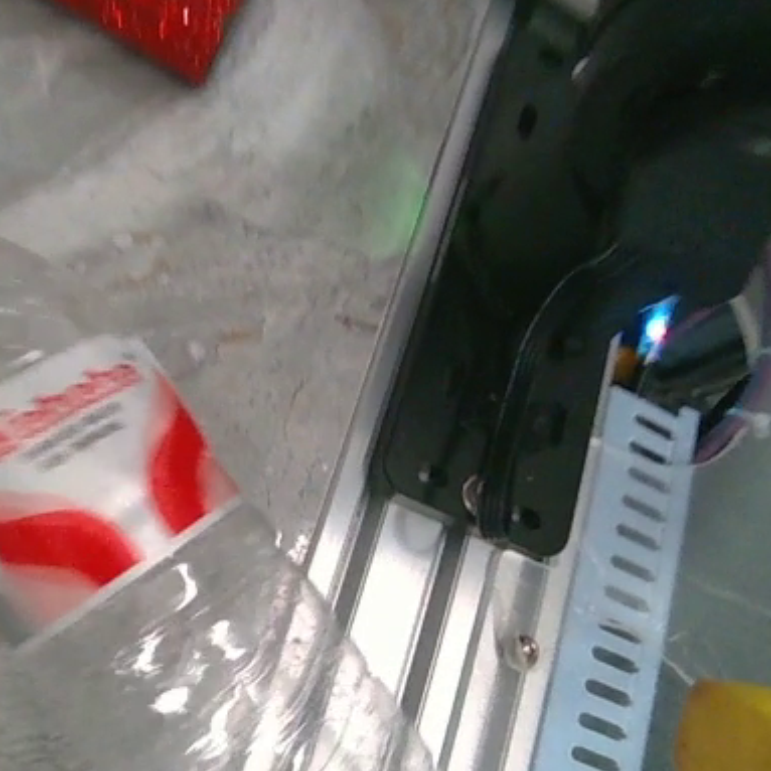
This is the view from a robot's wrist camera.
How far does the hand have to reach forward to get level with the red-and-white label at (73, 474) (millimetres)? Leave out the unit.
71
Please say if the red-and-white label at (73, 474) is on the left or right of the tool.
left
